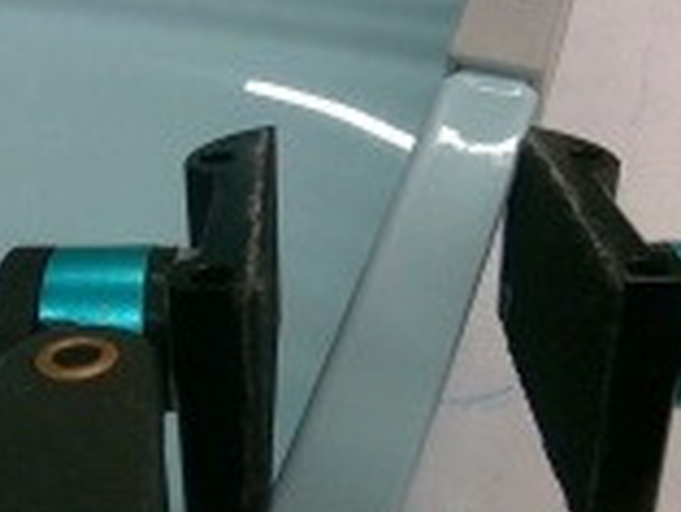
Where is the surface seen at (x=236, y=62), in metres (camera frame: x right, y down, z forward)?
(-0.025, -0.046, 0.224)

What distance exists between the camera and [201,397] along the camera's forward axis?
0.080 metres

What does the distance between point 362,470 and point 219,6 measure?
18.0 centimetres

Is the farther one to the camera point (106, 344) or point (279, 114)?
point (279, 114)

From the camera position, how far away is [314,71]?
0.219 m

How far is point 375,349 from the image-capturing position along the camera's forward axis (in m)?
0.085

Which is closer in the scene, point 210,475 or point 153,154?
point 210,475

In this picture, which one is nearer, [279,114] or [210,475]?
[210,475]

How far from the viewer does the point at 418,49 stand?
21.9cm

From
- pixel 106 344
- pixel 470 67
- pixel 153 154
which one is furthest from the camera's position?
pixel 153 154

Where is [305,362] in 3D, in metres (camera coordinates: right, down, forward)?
(-0.007, 0.020, 0.176)

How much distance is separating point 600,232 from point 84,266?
1.86 inches

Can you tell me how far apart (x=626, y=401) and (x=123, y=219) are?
142mm

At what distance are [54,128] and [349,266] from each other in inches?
3.29

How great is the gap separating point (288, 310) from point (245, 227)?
0.314ft

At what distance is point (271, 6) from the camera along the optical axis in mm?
234

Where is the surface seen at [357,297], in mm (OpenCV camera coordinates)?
(2, 4, 89)

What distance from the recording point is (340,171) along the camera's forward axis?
0.201 metres

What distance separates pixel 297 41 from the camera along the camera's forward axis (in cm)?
22.5

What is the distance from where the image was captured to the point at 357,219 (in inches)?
7.62

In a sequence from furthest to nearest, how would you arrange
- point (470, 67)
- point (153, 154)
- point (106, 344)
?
1. point (153, 154)
2. point (470, 67)
3. point (106, 344)

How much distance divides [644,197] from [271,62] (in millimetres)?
90

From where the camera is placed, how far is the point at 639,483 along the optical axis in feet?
0.280
